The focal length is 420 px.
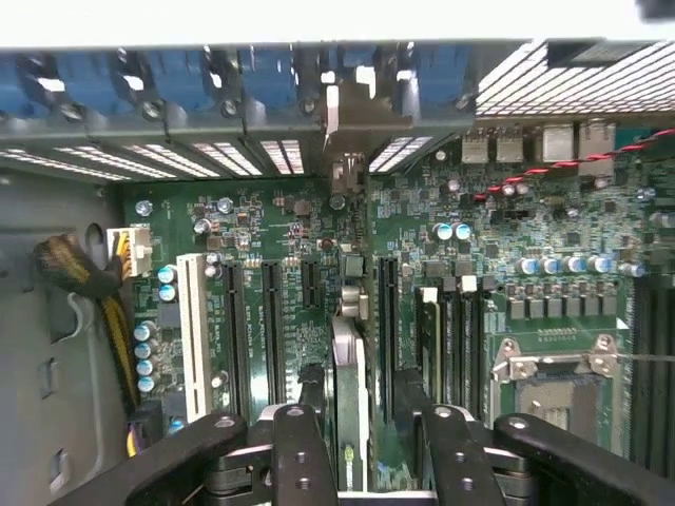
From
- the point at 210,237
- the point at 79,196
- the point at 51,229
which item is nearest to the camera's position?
the point at 51,229

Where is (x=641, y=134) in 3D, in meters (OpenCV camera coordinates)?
(0.160, -0.065, 0.215)

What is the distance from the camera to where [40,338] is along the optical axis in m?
0.158

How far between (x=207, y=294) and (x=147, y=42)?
16.5 centimetres

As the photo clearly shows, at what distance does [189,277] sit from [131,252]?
0.030 meters

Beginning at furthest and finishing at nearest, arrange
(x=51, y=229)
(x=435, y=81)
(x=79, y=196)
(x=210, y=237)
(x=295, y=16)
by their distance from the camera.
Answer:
(x=210, y=237), (x=79, y=196), (x=51, y=229), (x=435, y=81), (x=295, y=16)

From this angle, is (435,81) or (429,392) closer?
(435,81)

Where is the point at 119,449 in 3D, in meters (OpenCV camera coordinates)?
(-0.112, 0.099, 0.213)

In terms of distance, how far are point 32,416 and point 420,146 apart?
0.172 meters

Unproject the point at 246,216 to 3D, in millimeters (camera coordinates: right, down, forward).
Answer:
(-47, -22, 218)

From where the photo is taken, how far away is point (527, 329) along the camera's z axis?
229 mm

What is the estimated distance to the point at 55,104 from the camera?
104 mm

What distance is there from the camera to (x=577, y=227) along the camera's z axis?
0.227 metres

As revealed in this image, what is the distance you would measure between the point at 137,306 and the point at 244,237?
6.7 centimetres

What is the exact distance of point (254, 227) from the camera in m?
0.219

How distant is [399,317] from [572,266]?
0.097 meters

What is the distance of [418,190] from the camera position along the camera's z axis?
221 millimetres

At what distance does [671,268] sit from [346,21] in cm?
25.0

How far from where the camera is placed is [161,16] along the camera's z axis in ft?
0.219

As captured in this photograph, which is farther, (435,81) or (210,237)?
(210,237)

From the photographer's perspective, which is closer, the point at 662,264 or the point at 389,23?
the point at 389,23

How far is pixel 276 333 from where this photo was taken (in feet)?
0.728

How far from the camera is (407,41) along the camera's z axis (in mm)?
71
